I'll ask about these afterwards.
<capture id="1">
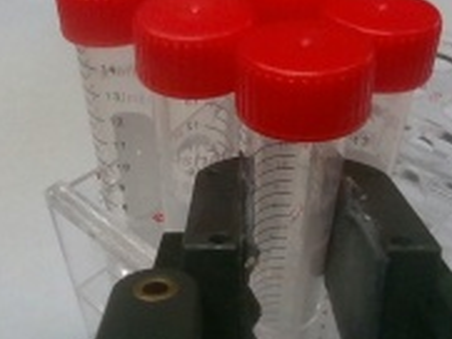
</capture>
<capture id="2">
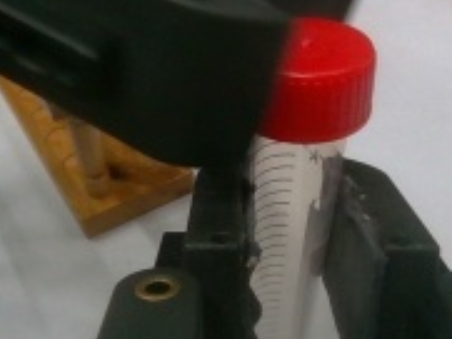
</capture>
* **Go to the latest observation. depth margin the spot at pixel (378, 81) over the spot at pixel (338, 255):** 303mm
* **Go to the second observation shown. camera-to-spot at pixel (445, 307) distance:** 66mm
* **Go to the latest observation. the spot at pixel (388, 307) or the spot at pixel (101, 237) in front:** the spot at pixel (388, 307)
